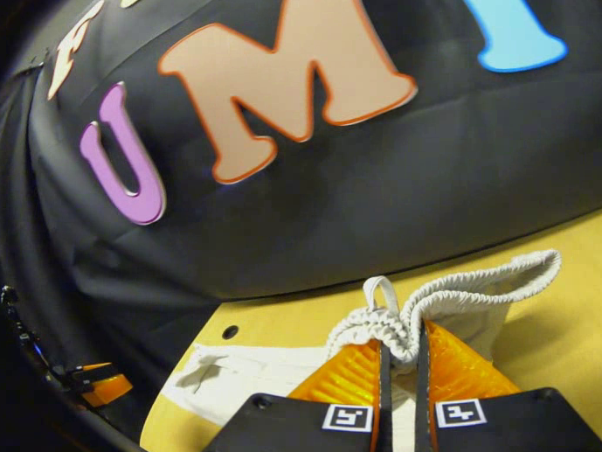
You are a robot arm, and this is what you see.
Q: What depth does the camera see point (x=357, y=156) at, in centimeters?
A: About 32.3 cm.
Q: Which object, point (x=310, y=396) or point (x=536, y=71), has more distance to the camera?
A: Point (x=536, y=71).
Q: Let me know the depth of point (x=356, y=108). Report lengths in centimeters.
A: About 29.0 cm.
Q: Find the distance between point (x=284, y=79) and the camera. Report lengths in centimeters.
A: About 29.4 cm.
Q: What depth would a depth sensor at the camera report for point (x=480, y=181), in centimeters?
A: About 28.9 cm.
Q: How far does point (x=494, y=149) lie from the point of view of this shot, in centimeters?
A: About 26.0 cm.
